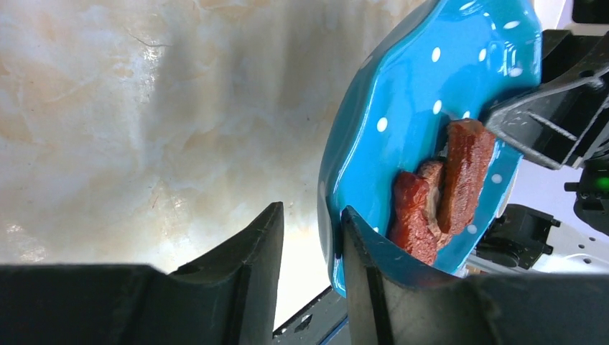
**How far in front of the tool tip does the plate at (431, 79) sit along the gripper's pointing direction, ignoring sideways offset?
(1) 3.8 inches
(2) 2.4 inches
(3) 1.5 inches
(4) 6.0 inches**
2

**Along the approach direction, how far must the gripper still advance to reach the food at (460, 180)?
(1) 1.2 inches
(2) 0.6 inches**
1

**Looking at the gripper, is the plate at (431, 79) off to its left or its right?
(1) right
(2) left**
1

